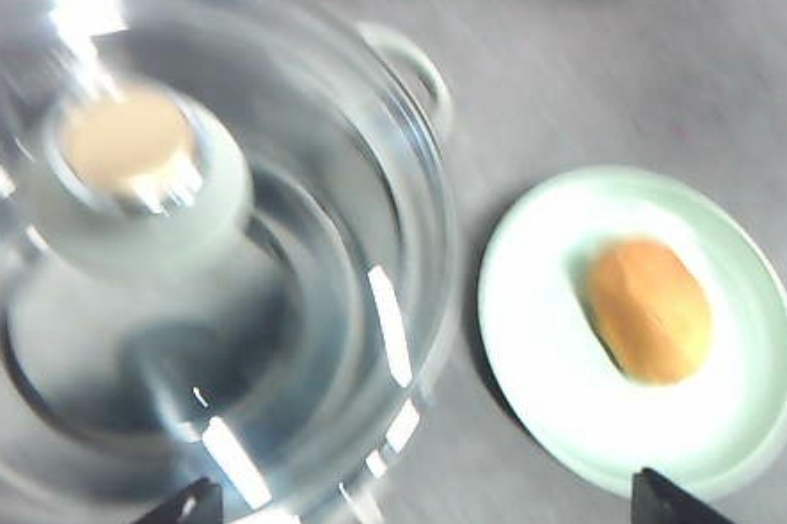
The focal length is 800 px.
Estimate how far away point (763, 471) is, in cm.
48.8
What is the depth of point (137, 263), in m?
0.27
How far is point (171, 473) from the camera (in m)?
0.35
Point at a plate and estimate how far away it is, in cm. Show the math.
Pixel: (709, 430)
Endpoints: (513, 207), (768, 462)
Size in pixels = √((768 - 513)² + (462 - 207)²) = 361 px
Actual size ≈ 21.5 cm
Depth = focal length × actual size / size in pixels = 800 × 21.5 / 361 = 47.6 cm
